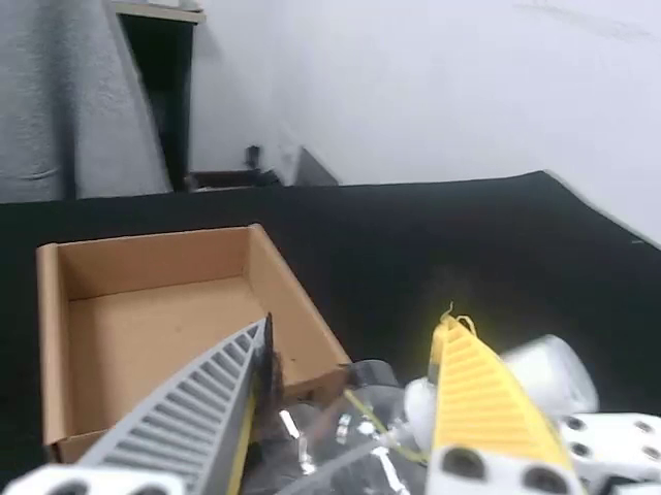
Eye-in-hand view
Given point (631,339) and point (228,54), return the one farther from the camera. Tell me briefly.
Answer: Checking point (631,339) against point (228,54), the farther from the camera turns out to be point (228,54).
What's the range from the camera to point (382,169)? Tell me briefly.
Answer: From where the picture was taken, point (382,169) is about 124.5 centimeters away.
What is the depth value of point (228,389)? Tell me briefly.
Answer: The distance from the camera to point (228,389) is 10.1 centimeters.
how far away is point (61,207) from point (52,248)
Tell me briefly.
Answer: Measured point to point, point (52,248) and point (61,207) are 14.4 centimeters apart.
